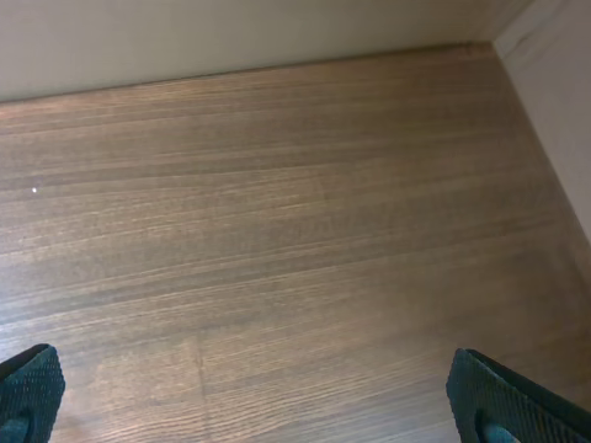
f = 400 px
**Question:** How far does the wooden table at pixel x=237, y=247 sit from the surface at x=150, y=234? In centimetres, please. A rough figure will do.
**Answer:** 9 cm

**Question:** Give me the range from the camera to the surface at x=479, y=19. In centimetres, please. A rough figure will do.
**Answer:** 53 cm

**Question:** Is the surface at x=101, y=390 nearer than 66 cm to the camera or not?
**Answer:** Yes

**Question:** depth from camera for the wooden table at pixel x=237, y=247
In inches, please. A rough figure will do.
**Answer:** 16 in

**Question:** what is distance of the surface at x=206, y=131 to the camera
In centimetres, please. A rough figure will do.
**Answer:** 45 cm

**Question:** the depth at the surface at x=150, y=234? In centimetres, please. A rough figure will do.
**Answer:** 40 cm

